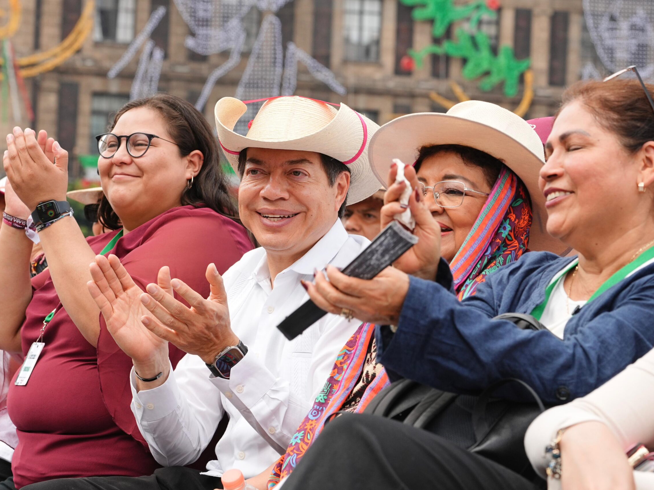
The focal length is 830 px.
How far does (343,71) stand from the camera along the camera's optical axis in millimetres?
26839

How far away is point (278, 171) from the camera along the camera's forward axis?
9.86 ft

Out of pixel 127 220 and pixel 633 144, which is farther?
pixel 127 220

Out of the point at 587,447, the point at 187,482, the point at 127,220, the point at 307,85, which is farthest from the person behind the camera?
the point at 307,85

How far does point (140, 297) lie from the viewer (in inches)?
94.9

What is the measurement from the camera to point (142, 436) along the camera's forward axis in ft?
9.12

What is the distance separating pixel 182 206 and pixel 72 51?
79.5ft

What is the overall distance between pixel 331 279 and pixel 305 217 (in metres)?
1.25

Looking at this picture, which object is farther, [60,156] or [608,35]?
[608,35]

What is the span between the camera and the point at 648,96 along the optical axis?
220cm

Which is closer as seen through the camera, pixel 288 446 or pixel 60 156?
pixel 288 446

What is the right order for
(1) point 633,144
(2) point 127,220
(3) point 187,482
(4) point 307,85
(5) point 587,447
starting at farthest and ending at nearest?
(4) point 307,85 > (2) point 127,220 > (3) point 187,482 > (1) point 633,144 > (5) point 587,447

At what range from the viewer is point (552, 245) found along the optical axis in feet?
10.2

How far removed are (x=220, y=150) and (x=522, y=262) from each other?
2241mm

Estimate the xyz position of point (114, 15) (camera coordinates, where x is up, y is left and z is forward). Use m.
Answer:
(7.30, 6.77, 26.32)

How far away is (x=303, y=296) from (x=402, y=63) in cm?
2523

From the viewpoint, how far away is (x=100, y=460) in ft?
9.19

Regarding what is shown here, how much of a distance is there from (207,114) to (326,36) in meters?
4.68

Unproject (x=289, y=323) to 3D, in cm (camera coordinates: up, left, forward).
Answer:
(-17, 8, 179)

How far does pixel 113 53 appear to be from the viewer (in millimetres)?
25996

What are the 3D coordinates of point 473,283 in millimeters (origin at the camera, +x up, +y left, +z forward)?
(-124, -472, 2681)

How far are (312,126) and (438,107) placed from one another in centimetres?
2519

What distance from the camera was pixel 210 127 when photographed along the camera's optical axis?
12.4 ft
